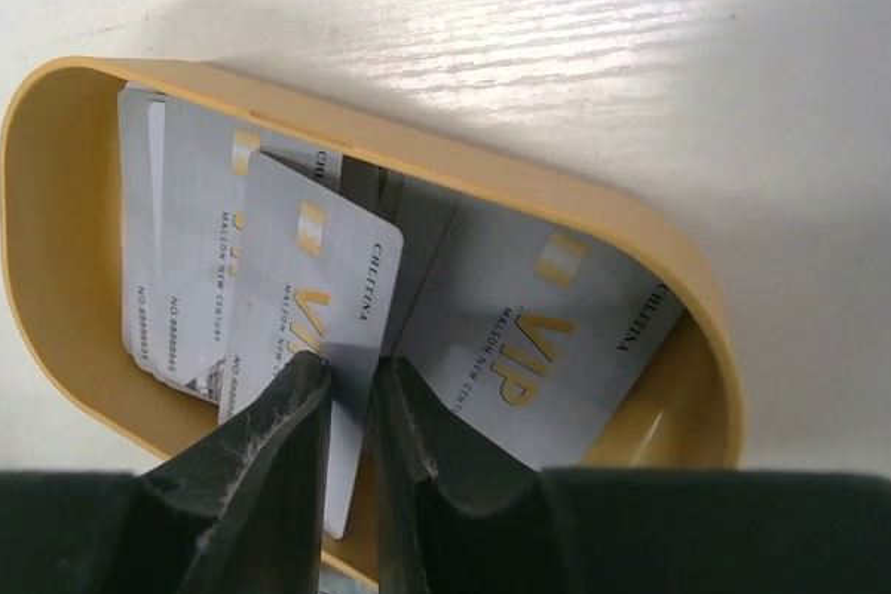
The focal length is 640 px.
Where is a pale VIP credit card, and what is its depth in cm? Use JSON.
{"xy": [544, 315], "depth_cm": 14.9}
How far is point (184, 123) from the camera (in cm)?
16.6
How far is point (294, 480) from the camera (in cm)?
8.6
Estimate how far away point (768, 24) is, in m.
0.12
